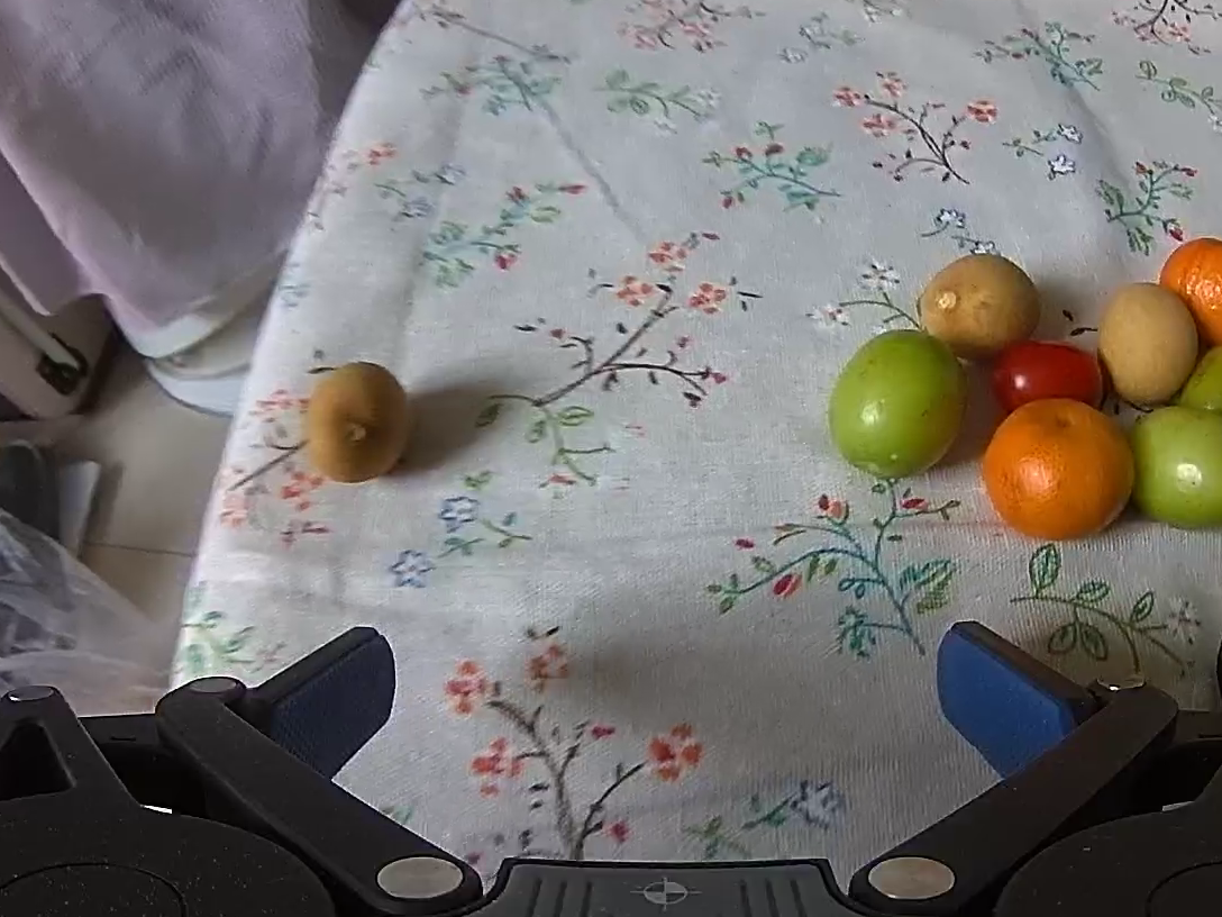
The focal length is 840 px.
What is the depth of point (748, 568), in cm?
18.0
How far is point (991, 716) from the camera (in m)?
0.117
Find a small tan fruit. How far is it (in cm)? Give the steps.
Pixel: (357, 418)
Endpoints: (358, 362), (358, 481)
Apparent size = 481 − 362 = 119 px
Real size ≈ 2.9 cm
Depth = focal length × real size / apparent size = 840 × 2.9 / 119 = 20.5 cm
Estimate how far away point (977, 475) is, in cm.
18.7
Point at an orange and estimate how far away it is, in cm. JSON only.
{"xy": [1056, 459], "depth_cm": 16.1}
